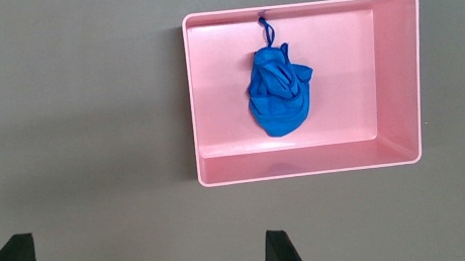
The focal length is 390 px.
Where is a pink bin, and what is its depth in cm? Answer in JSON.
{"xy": [359, 44], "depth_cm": 61.9}
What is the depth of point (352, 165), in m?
0.570
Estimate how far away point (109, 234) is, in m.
0.659
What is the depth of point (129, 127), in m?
0.632
